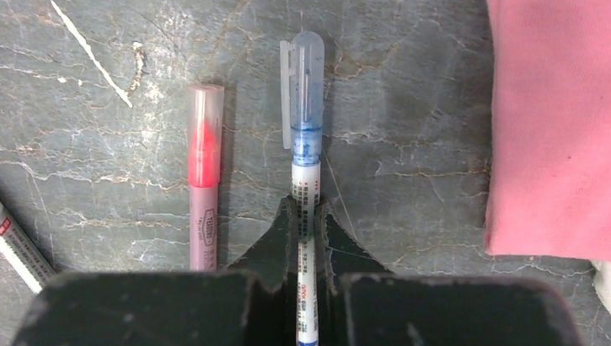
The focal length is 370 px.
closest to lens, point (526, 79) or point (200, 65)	point (526, 79)
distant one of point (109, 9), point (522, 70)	point (109, 9)
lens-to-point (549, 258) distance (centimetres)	15.3
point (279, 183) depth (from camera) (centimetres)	15.1
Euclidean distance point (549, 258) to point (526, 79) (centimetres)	8.8
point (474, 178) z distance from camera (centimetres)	14.3
